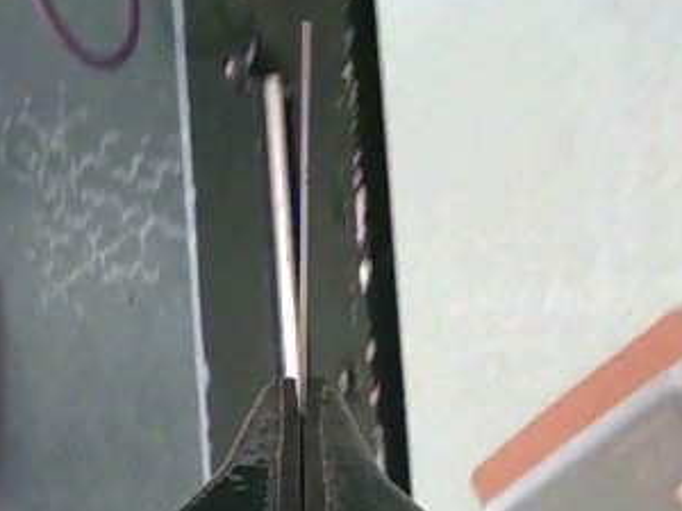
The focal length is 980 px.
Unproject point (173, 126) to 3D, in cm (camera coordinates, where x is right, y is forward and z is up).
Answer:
(-8.5, 49.6, 6.5)

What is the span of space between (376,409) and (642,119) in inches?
6.08

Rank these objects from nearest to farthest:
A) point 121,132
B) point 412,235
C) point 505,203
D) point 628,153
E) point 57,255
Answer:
point 628,153 → point 505,203 → point 412,235 → point 121,132 → point 57,255

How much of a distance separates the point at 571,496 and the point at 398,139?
0.493ft

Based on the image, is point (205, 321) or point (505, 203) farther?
point (205, 321)

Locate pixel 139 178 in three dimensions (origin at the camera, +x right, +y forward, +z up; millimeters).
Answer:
(-108, 523, 41)

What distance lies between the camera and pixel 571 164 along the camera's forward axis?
1.044 ft

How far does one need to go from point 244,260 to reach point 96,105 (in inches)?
6.82

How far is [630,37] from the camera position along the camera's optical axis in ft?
0.992

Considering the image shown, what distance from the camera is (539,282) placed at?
327 millimetres

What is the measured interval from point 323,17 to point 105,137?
7.69 inches

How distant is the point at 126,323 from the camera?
0.536 m

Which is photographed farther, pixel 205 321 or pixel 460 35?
pixel 205 321

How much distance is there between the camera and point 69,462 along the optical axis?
59.2cm

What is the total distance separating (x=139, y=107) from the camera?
0.524 meters

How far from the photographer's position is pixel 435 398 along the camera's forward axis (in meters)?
0.364

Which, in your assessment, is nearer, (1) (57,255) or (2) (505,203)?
(2) (505,203)

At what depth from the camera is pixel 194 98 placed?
0.479 m

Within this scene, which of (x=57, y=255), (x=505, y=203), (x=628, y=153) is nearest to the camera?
(x=628, y=153)

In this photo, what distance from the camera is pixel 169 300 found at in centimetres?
49.8

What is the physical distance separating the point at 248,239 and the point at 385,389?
104mm

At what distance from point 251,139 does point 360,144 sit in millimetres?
69

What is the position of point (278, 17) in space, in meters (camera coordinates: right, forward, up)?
(-0.028, 0.432, 0.104)
